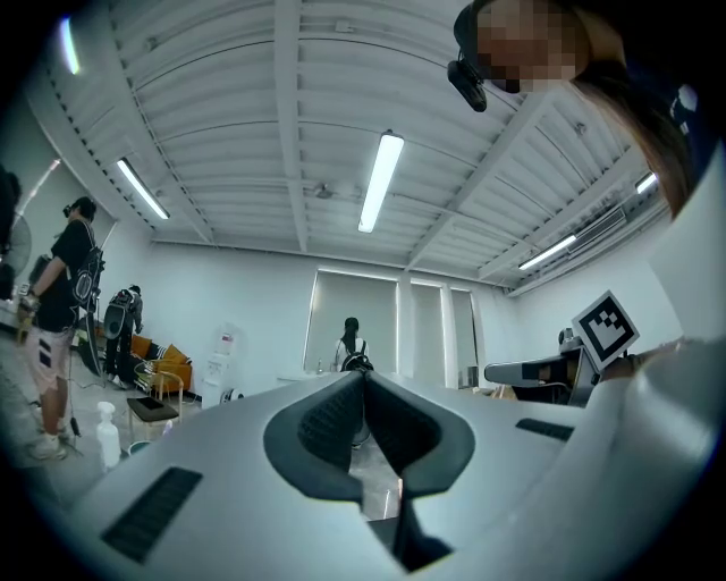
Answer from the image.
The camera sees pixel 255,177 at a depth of 72.6 inches.
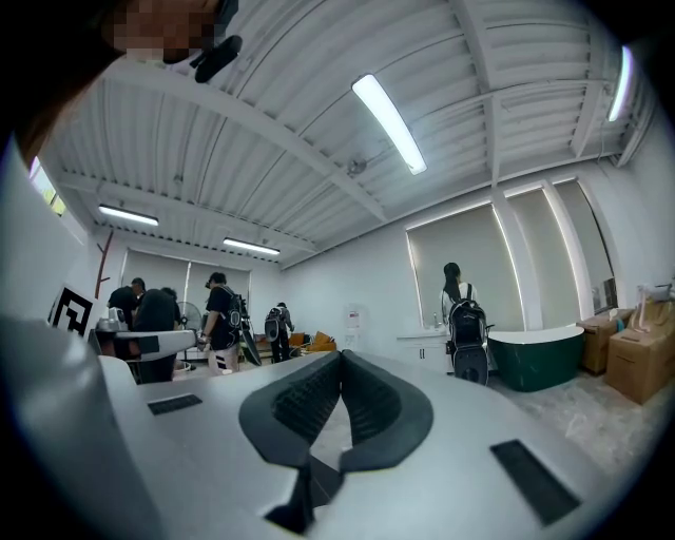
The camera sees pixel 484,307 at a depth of 79.7 inches.
